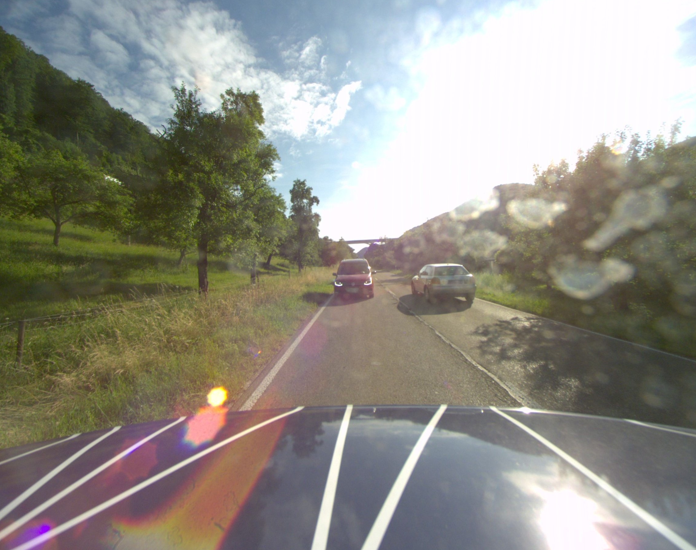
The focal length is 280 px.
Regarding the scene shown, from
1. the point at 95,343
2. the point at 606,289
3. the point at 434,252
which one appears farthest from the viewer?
the point at 434,252

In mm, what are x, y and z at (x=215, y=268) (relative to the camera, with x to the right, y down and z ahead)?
(-9408, -458, 19932)

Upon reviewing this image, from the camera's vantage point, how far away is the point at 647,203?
828 cm

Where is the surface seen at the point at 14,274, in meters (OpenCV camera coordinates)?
(-11.40, -0.03, 9.62)

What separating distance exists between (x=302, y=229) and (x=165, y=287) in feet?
54.3

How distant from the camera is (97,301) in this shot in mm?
9442

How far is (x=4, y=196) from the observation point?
12.1 metres

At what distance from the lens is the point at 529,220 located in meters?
10.8

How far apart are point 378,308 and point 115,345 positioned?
719cm

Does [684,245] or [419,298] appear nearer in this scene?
[684,245]

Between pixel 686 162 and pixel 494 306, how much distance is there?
6.71 m

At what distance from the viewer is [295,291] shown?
513 inches

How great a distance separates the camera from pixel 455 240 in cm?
2846

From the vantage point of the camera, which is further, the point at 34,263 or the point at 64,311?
the point at 34,263

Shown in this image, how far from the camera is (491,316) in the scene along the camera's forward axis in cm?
802

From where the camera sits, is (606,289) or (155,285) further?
(155,285)

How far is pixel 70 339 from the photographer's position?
5425 mm

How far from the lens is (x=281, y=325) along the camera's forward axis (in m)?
7.60

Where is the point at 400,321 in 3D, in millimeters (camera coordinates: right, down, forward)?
(1453, 1292, 7735)

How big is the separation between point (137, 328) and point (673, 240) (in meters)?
14.7

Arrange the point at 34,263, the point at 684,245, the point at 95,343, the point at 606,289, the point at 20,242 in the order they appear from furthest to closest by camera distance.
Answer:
1. the point at 20,242
2. the point at 34,263
3. the point at 606,289
4. the point at 684,245
5. the point at 95,343

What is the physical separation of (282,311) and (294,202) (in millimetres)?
21410

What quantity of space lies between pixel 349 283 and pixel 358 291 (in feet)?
1.82
